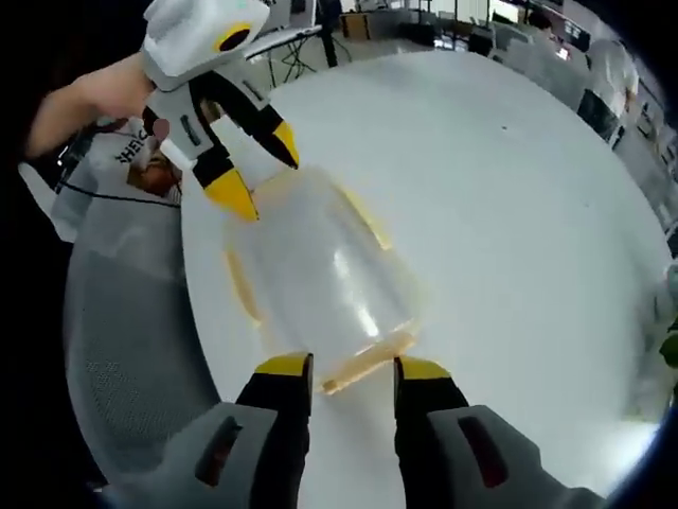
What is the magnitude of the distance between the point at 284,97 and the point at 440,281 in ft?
1.763

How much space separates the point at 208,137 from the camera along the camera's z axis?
11.6 centimetres

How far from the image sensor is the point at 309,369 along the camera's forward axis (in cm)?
9.3

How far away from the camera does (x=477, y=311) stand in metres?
0.191

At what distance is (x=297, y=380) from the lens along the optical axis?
78 mm

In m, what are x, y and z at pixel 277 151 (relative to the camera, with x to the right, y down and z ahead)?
(-0.063, -0.096, 0.180)

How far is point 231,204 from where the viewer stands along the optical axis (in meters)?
0.146

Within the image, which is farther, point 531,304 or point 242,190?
point 531,304

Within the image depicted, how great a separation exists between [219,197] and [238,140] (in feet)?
1.092

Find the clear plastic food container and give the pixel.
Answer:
(318,266)

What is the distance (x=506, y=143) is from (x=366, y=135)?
25.1cm

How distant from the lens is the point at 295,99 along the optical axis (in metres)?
0.417

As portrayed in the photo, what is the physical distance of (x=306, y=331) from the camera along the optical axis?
0.209m

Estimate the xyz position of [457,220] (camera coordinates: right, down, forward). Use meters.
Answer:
(0.126, -0.043, 0.234)

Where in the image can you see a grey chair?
(127,351)

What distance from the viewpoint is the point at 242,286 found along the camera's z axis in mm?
237

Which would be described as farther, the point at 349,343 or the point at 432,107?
the point at 432,107

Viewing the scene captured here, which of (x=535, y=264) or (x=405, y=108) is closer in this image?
(x=535, y=264)

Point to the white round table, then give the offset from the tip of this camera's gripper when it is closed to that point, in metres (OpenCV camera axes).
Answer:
(509, 191), offset (0.212, -0.147, 0.113)

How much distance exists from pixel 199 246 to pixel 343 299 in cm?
22.5
